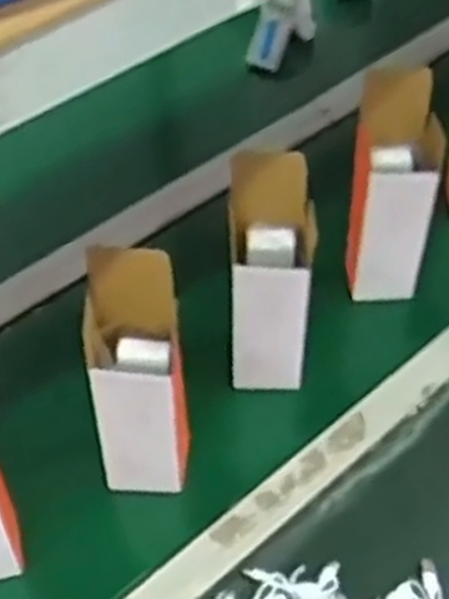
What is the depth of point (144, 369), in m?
0.74
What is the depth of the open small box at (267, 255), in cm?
84.8
